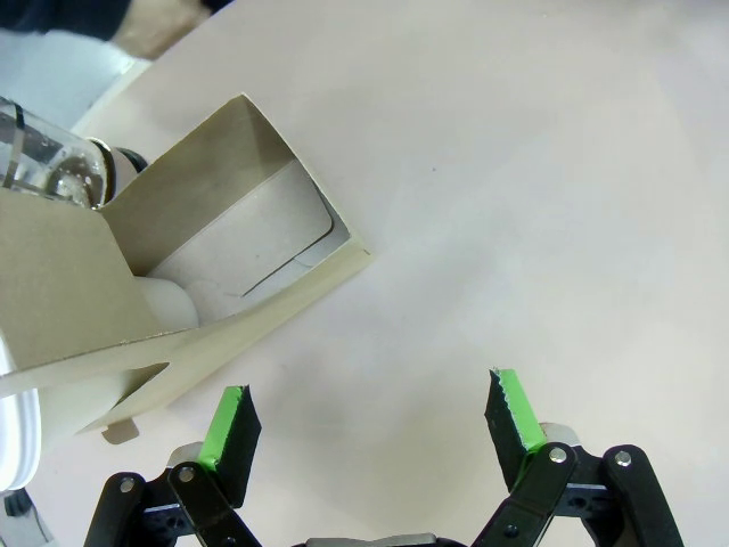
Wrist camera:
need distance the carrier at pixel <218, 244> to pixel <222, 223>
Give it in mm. 14 mm.
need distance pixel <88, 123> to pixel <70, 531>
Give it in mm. 382 mm.
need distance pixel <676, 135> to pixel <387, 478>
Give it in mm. 303 mm.
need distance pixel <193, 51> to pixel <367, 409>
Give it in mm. 298 mm.
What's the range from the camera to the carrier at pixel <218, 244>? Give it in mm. 259 mm.
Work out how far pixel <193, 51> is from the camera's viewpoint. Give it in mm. 277 mm.
